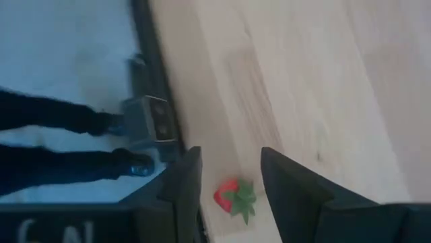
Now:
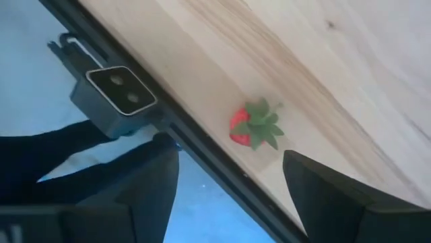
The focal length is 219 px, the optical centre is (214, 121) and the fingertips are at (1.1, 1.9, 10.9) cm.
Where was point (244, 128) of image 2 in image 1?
[229, 196]
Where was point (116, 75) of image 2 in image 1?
[160, 107]
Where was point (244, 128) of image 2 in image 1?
[230, 196]
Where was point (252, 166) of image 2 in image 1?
[216, 228]
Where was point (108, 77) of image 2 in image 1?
[155, 105]
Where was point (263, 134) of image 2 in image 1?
[242, 208]
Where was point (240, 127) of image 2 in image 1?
[227, 194]
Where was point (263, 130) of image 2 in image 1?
[243, 204]
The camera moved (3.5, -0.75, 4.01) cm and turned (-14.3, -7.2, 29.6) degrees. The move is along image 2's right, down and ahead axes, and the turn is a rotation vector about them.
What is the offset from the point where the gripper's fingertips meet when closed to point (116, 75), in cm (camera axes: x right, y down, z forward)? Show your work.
Match in image 1: (160, 107)
Lens distortion: small
Without the rotation = (160, 107) rotated by (14.3, 7.2, -29.6) degrees = (172, 76)
Shift in x = 172 − 116 = 56 px
Pixels from centre = 172 − 214 = -42 px
Depth = (focal length × move right − pixels from centre × move ahead) ÷ shift = (219 × 3.5 − (-42) × 4.01) ÷ 56 = (766.5 − (-168.42)) ÷ 56 = 934.92 ÷ 56 = 16.7 cm
Right of the camera = (x − centre x) × depth ÷ focal length = (116 − 214) × 16.7 ÷ 219 = -7.5 cm
Down from the camera = (y − centre y) × depth ÷ focal length = (75 − 121) × 16.7 ÷ 219 = -3.5 cm
From the fingertips = (right, down, depth) − fingertips = (-7.5, -3.5, 16.7) − (1.1, 1.9, 10.9) = (-8.6, -5.4, 5.8) cm
If I closed now, would that point be between the fingertips? no
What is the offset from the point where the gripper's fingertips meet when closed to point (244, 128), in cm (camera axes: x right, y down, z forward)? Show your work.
Match in image 1: (230, 196)
Lens distortion: small
Without the rotation = (230, 196) rotated by (14.3, 7.2, -29.6) degrees = (277, 118)
Shift in x = 277 − 244 = 33 px
Pixels from centre = 277 − 214 = 63 px
Depth = (focal length × move right − pixels from centre × move ahead) ÷ shift = (219 × 3.5 − 63 × 4.01) ÷ 33 = (766.5 − 252.63) ÷ 33 = 513.87 ÷ 33 = 15.6 cm
Right of the camera = (x − centre x) × depth ÷ focal length = (244 − 214) × 15.6 ÷ 219 = 2.1 cm
Down from the camera = (y − centre y) × depth ÷ focal length = (128 − 121) × 15.6 ÷ 219 = 0.5 cm
From the fingertips = (right, down, depth) − fingertips = (2.1, 0.5, 15.6) − (1.1, 1.9, 10.9) = (1.0, -1.4, 4.7) cm
If I closed now, would that point be between the fingertips? no
